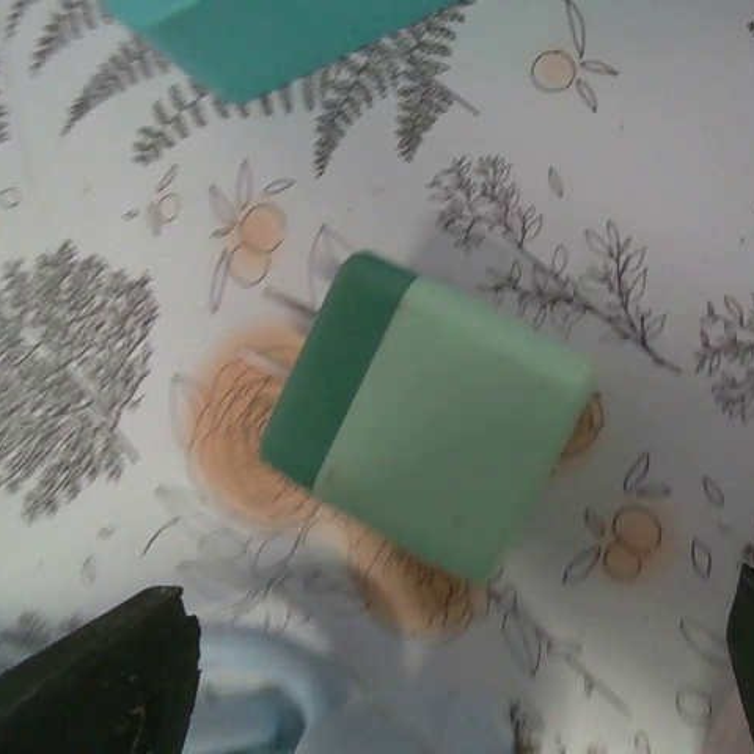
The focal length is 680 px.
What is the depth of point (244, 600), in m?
0.141
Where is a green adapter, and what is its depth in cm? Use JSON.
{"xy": [434, 396], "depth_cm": 10.4}
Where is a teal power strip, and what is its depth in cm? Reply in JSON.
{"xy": [250, 46], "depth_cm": 12.7}
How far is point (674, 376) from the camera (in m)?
0.121
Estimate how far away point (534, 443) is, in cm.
10.2
